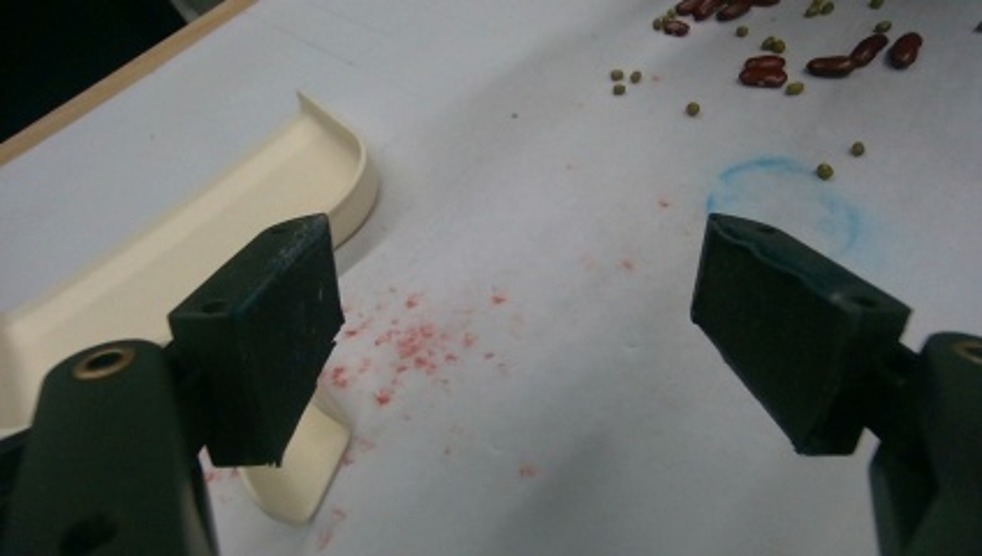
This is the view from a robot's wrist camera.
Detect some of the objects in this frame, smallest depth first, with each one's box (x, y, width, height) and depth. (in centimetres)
red kidney bean: [889, 32, 33, 38]; 18.6 cm
red kidney bean: [806, 56, 49, 20]; 19.1 cm
red kidney bean: [850, 35, 39, 32]; 19.2 cm
red kidney bean: [739, 67, 48, 21]; 19.9 cm
red kidney bean: [743, 56, 42, 14]; 20.3 cm
cream plastic tray: [0, 93, 378, 428]; 24.1 cm

